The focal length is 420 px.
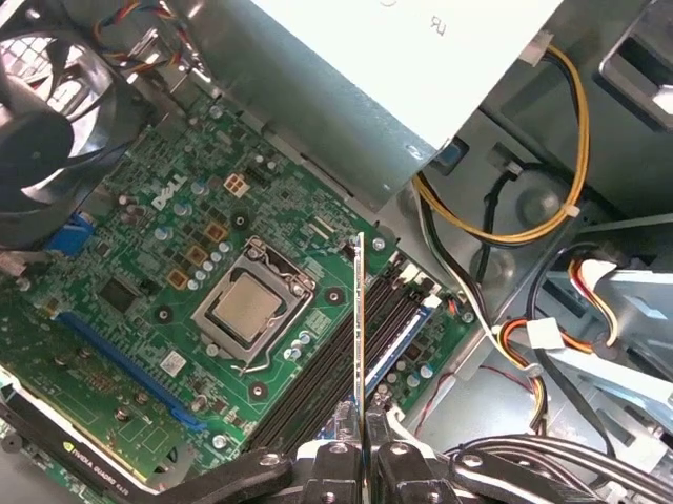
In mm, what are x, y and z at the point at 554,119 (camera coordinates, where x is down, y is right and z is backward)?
(-78, 124, -233)

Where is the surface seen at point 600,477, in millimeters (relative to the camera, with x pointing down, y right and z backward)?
(103, 125, -194)

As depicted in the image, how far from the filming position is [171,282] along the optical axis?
9.88 inches

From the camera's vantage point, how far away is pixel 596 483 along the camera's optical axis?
7.62 inches

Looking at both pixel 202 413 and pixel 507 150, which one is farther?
pixel 507 150

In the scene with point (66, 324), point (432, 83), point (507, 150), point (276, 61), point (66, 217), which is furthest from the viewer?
point (507, 150)

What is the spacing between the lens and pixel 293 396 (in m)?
0.253

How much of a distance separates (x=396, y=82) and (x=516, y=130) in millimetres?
183

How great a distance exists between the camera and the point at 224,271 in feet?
0.845

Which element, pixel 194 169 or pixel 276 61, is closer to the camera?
pixel 276 61

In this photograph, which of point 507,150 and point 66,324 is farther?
point 507,150

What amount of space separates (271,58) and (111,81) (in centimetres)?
7.6

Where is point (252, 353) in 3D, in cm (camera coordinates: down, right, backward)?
(5.8, -5.0, -25.3)

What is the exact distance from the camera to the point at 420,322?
0.239m

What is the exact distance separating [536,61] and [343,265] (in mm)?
148

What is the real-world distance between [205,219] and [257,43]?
0.132 m

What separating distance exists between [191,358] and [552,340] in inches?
7.94

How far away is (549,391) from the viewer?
24.6 centimetres

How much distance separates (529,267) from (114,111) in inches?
10.17

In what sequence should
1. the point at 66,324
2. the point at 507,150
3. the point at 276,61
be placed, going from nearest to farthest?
the point at 276,61, the point at 66,324, the point at 507,150

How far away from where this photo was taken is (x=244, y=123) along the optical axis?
26.3cm

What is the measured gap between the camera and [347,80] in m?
0.123

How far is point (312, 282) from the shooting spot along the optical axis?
25.7 centimetres
